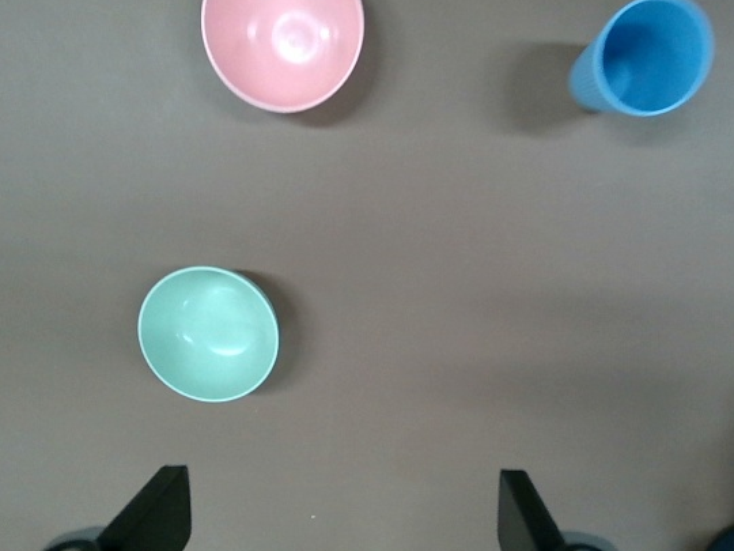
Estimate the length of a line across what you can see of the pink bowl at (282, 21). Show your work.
Real size ≈ 13.3 cm
Edges: (204, 36), (362, 36)
Apparent size = 362 − 204 = 158 px
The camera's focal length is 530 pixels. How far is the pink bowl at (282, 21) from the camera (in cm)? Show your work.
Depth = focal length × real size ÷ apparent size = 530 × 13.3 ÷ 158 = 44.6 cm
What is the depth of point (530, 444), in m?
0.57
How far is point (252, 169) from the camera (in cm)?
51.3
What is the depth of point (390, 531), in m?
0.60
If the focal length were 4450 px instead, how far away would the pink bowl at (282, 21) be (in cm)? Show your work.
Depth = focal length × real size ÷ apparent size = 4450 × 13.3 ÷ 158 = 374.6 cm
